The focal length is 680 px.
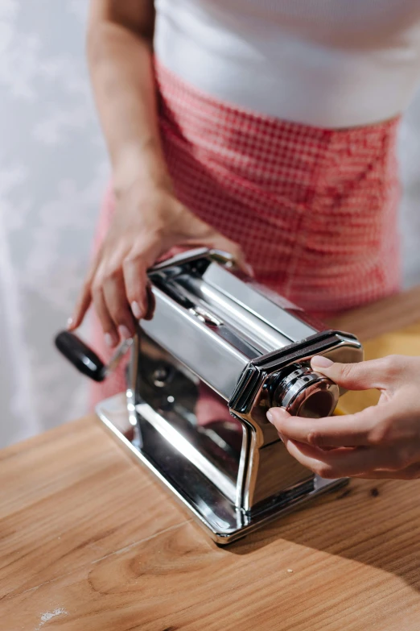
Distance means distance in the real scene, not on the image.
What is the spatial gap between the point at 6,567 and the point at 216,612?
19cm

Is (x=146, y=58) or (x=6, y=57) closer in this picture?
(x=146, y=58)

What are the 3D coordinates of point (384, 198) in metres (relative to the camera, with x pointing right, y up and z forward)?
(0.26, 0.18, 1.02)

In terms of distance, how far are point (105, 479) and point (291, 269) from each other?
0.43 m

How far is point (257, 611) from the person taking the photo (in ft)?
1.81

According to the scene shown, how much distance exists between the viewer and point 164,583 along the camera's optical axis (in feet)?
1.89

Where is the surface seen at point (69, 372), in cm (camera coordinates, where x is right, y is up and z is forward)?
(-38, -15, 183)

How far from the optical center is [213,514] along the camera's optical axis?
0.64m

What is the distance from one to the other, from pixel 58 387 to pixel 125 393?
106 centimetres

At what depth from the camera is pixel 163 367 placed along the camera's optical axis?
77cm

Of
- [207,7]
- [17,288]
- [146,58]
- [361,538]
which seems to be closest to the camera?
[361,538]

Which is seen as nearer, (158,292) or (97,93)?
(158,292)

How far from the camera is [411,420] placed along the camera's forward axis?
1.72ft

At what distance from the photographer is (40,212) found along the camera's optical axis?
1545mm

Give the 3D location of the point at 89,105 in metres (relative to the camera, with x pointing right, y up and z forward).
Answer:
(-0.27, 0.46, 1.50)

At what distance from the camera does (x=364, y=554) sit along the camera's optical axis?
0.61 m

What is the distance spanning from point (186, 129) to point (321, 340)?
493 mm

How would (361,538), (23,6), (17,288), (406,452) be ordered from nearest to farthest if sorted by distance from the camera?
(406,452) → (361,538) → (23,6) → (17,288)

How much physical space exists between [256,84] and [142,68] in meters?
0.21

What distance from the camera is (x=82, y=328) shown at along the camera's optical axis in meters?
1.79

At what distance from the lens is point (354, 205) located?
0.98 meters

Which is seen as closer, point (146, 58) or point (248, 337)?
point (248, 337)

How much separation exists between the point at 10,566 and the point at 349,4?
0.71 metres
